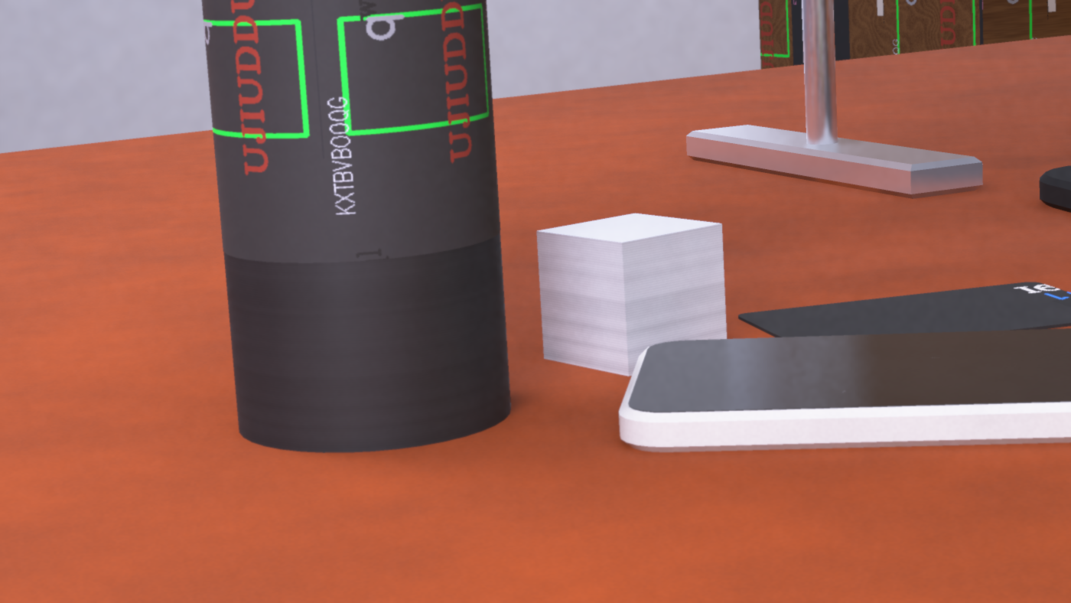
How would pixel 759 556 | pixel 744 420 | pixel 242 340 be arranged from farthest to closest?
pixel 242 340
pixel 744 420
pixel 759 556

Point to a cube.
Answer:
(629, 288)

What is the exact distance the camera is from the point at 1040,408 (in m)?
0.42

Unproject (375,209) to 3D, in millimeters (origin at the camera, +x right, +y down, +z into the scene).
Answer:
(-32, -19, 442)

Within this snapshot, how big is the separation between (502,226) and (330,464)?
311 mm

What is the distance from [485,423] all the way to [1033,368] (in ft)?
0.38

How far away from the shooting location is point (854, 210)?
73.6cm

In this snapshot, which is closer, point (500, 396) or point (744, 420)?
point (744, 420)

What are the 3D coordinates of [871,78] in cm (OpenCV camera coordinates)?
(18.5, -12.3, 120.0)

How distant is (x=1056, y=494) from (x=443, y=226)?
0.14m

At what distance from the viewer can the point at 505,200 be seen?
0.81 meters

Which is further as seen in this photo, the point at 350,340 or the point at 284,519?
the point at 350,340

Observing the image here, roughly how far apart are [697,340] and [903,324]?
68 millimetres

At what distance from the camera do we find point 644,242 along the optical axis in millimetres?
505

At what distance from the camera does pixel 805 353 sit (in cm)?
48.1

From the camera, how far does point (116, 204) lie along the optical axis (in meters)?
0.86

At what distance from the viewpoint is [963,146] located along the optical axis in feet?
2.91

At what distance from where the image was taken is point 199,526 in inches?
15.91
